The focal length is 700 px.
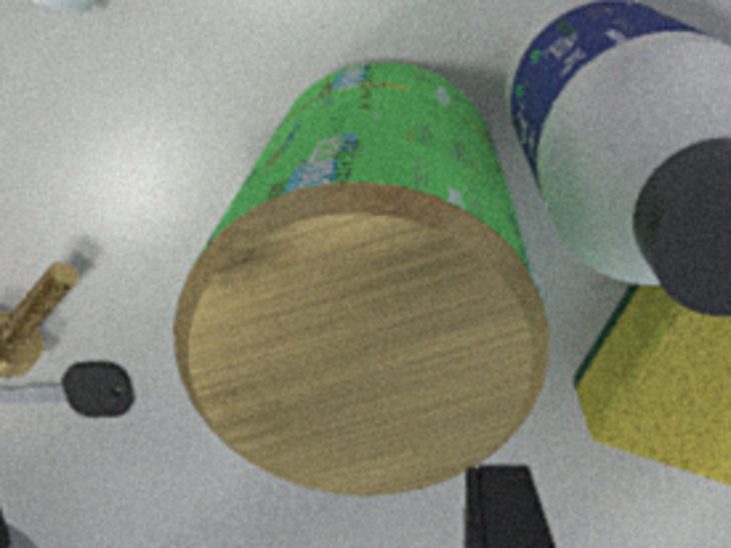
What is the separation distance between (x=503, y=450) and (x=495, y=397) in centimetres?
16.1

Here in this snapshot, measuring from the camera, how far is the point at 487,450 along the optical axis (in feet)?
0.48

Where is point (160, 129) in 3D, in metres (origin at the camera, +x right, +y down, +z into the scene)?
(-0.065, -0.047, 0.232)

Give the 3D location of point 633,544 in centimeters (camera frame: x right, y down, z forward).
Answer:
(12.2, 12.1, 31.0)

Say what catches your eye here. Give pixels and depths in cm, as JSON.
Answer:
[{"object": "key", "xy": [75, 389], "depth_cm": 28.2}, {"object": "bottle", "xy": [665, 155], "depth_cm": 12.3}, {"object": "can", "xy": [368, 293], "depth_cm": 12.9}, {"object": "bolt", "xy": [14, 339], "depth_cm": 25.7}]

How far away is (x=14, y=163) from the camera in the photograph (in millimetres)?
242

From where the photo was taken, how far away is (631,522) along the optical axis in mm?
304

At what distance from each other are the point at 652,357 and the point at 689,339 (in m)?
0.01

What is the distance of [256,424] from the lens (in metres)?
0.14

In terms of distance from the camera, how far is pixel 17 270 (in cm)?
26.2

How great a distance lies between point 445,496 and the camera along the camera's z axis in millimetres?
303

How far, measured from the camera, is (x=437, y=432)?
0.14 m

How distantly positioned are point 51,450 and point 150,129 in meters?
0.15

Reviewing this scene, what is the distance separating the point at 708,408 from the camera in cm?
23.0
